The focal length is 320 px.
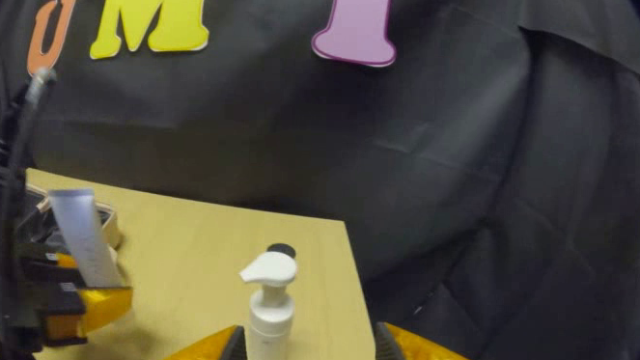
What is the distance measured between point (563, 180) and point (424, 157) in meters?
0.343

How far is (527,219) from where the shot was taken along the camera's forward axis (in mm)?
645

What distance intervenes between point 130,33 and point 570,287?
3.819 ft

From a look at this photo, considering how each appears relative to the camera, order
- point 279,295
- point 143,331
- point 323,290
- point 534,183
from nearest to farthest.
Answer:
point 279,295
point 143,331
point 323,290
point 534,183

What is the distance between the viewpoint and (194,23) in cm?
56.0

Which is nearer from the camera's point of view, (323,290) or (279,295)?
(279,295)

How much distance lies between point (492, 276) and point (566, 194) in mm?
313

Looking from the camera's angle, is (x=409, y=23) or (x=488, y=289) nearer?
(x=409, y=23)

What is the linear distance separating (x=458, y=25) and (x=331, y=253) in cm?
63.8

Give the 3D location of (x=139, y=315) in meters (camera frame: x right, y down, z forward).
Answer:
(-0.258, 0.211, 0.359)

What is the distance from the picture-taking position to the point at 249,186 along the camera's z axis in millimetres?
726

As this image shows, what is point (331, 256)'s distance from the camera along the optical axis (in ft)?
1.984

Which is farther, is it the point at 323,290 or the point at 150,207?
the point at 150,207

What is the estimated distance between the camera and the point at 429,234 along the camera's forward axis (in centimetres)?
79.6

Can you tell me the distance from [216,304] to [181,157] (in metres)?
0.419

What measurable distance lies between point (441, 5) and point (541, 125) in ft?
1.281

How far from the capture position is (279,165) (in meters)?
0.704

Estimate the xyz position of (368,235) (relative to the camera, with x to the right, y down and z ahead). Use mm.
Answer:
(125, 158, 791)

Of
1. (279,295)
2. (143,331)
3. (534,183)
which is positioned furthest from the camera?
(534,183)

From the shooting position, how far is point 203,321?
381 mm

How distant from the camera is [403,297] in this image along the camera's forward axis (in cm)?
90.0

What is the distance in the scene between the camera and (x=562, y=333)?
0.466 meters

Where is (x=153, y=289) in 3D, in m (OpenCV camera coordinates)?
(-0.259, 0.186, 0.418)
